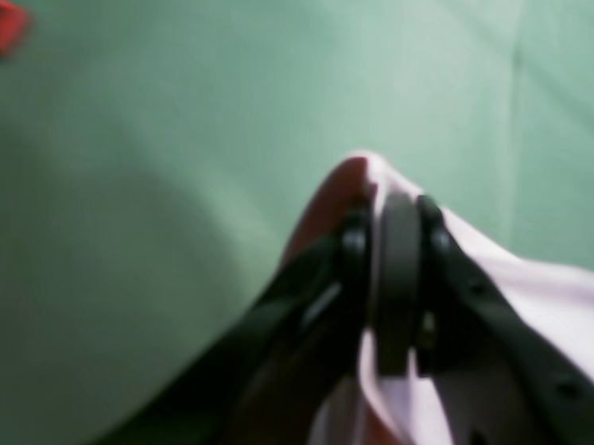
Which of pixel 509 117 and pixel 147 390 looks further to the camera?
pixel 509 117

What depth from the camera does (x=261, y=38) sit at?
0.897ft

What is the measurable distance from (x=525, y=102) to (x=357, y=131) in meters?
0.12

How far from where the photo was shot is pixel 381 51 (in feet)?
0.90

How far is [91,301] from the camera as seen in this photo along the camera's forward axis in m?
0.21

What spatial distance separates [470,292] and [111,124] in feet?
0.71

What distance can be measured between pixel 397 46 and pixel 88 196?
0.20m

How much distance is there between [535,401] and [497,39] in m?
0.30

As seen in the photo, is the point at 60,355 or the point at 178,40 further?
the point at 178,40

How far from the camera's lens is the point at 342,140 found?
248 mm

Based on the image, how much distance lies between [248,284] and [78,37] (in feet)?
0.55

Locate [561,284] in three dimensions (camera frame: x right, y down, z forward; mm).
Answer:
(143, 33, 210)

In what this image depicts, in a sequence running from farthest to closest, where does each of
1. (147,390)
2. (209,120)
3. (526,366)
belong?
(209,120) → (147,390) → (526,366)

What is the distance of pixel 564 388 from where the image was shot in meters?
0.06

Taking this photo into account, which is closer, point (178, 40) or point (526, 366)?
point (526, 366)

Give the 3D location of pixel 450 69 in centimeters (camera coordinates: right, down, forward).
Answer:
(10.0, -10.0, 27.3)

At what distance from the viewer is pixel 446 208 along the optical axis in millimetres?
234

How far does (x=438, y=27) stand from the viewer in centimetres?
28.7

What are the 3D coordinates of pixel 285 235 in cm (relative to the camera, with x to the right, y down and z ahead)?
(-0.4, 0.7, 22.4)

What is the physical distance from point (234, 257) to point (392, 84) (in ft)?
0.47

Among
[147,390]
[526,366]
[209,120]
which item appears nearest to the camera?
[526,366]

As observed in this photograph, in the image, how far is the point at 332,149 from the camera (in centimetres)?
24.5

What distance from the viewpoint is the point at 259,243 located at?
222mm
